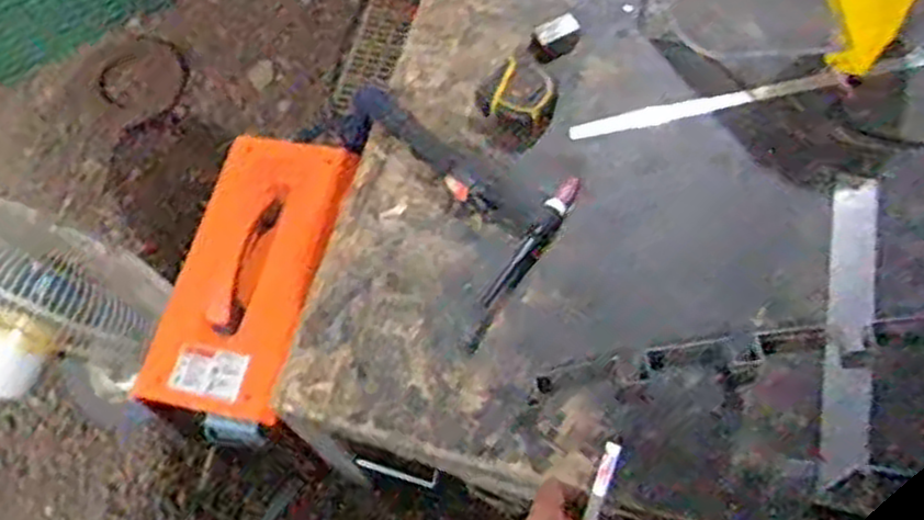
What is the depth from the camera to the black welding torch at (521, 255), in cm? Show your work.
Edges: (578, 177), (467, 345)
Real size across the view ≈ 20.2 cm
Size in the image = √((578 − 467)² + (345 − 177)²) = 201 px
Focal length ≈ 840 px
Depth = focal length × real size ÷ size in the image = 840 × 20.2 ÷ 201 = 84.4 cm
